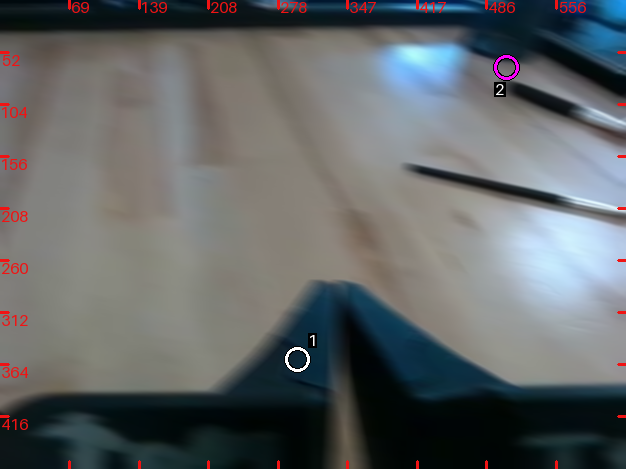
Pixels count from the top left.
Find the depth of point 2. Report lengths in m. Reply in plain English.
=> Estimated at 0.471 m.
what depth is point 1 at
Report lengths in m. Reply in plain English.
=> About 0.067 m.
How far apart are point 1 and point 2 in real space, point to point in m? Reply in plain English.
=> About 0.503 m.
